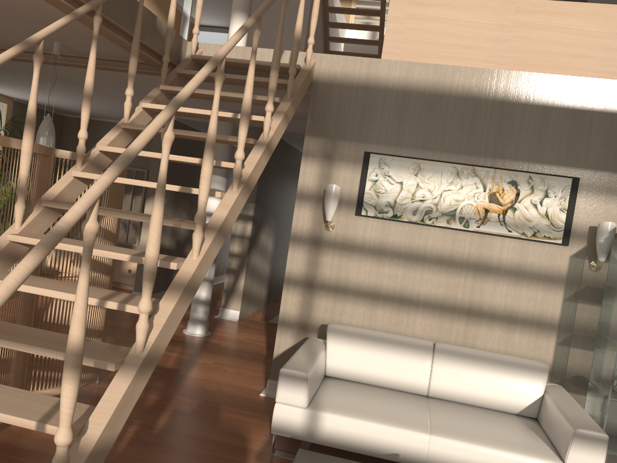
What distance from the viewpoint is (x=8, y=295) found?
128 cm

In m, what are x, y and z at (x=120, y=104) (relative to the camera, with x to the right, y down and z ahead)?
(-2.23, -1.50, 6.32)

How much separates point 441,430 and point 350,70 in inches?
103

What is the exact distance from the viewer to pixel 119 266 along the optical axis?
24.6ft

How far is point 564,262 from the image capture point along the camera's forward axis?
381 cm

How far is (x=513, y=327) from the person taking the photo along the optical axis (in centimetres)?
388

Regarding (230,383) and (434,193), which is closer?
(434,193)

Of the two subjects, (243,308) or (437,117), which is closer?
(437,117)

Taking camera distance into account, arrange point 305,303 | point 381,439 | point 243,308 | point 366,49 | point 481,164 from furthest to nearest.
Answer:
point 366,49, point 243,308, point 305,303, point 481,164, point 381,439

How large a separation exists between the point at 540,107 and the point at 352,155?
1.38 m

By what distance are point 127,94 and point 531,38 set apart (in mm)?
2948

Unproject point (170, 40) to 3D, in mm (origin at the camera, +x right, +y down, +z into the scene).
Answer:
(-976, -1351, 3773)

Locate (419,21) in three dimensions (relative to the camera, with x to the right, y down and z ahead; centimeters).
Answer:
(87, -164, 417)

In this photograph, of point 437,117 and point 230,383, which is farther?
point 230,383

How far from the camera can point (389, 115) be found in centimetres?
403

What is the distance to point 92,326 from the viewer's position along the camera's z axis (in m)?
3.64

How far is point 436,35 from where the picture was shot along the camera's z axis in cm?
414

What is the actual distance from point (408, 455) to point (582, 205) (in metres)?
2.16

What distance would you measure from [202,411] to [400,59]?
3026mm

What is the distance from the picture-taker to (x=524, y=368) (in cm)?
345

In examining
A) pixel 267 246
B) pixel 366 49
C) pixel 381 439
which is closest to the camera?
pixel 381 439

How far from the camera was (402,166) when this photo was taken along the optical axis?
157 inches

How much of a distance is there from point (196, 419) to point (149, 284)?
1.90m
